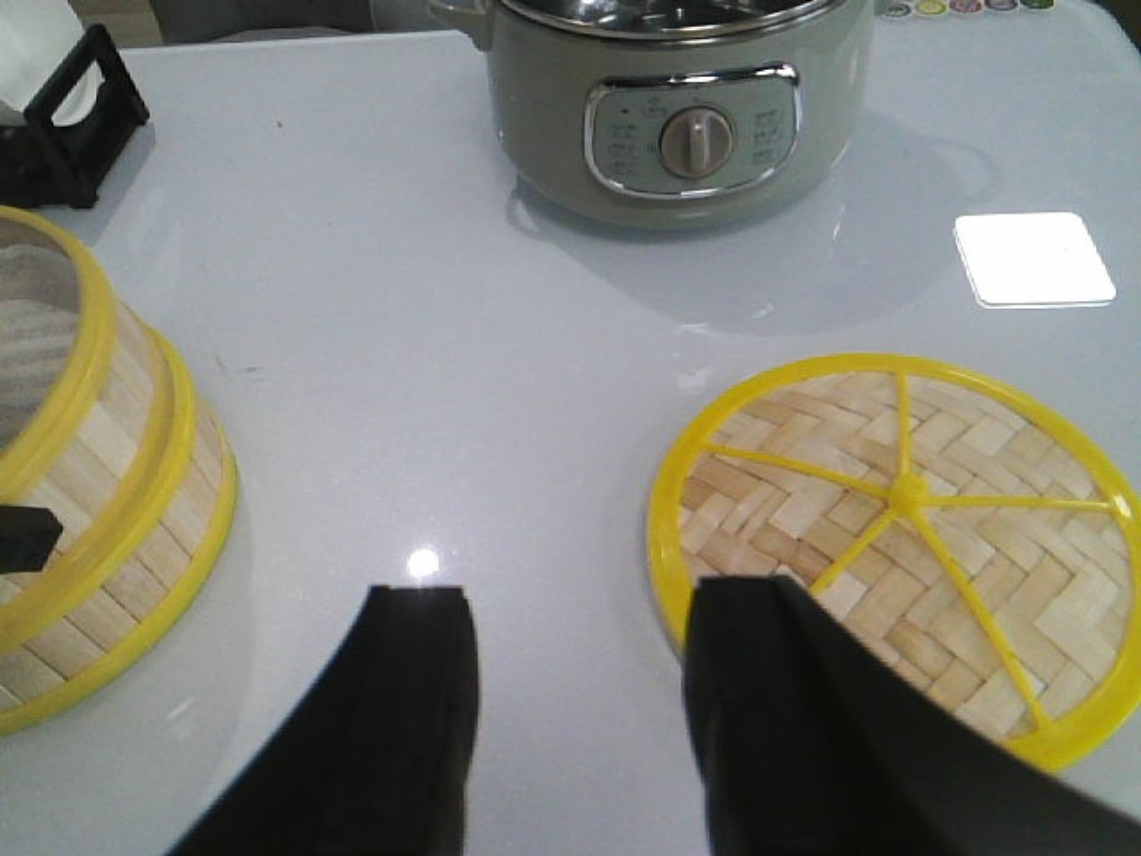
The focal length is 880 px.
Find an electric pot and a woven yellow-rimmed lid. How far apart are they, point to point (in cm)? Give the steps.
Electric pot: pixel (655, 115), depth ~ 47.9 cm
Woven yellow-rimmed lid: pixel (956, 525), depth ~ 38.0 cm
Offset across the image ~ 24.1 cm
Depth offset = 47.9 - 38.0 = 9.9 cm
Distance = sqrt(offset across the image**2 + depth offset**2) = sqrt(24.1**2 + 9.9**2) = 26.1 cm
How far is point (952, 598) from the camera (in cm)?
36.1
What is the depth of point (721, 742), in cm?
8.5
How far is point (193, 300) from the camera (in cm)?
56.7
